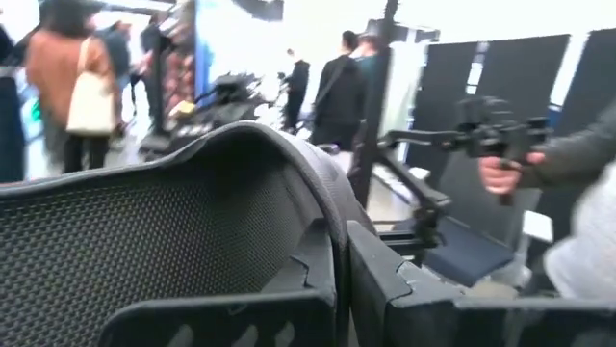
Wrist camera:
Query: Which is at less depth: pixel 464,271 or pixel 376,71?
Result: Pixel 376,71
Query: Can you tell if pixel 593,210 is more than 200 mm away from the camera?
Result: Yes
Query: Could you work out the distance between pixel 588,226 and pixel 132,245 (mm)?
Result: 708 mm
Query: farther from camera: pixel 588,226 or pixel 28,252?
Result: Pixel 588,226
